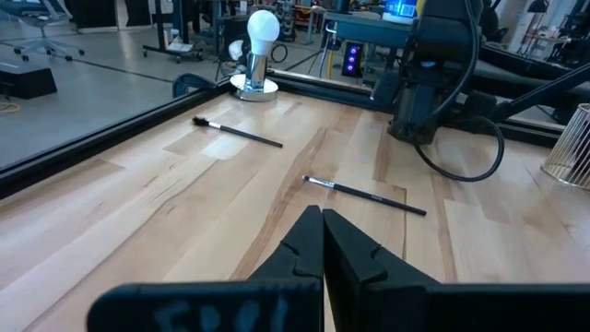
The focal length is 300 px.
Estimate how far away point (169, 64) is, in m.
3.798
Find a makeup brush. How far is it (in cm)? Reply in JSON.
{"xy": [199, 121], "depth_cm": 45.5}
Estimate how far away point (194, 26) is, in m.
4.089
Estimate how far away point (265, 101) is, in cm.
58.1
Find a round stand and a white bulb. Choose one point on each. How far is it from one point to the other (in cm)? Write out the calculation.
Round stand: pixel (253, 96), depth ≈ 56.9 cm
White bulb: pixel (263, 22), depth ≈ 52.6 cm
Difference in the image plane ≈ 12.3 cm
Depth difference = 56.9 - 52.6 = 4.3 cm
Distance = √(difference in the image plane² + depth difference²) = √(12.3² + 4.3²) = 13.0 cm
